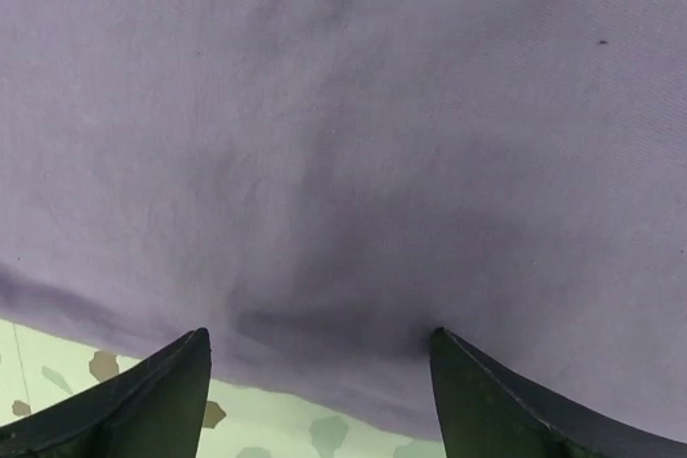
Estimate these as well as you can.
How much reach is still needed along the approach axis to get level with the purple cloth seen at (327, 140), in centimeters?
2.6 cm
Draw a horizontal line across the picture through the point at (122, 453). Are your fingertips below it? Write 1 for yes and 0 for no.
0
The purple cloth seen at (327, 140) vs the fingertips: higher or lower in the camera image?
higher
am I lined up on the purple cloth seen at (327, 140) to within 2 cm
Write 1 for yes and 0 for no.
0
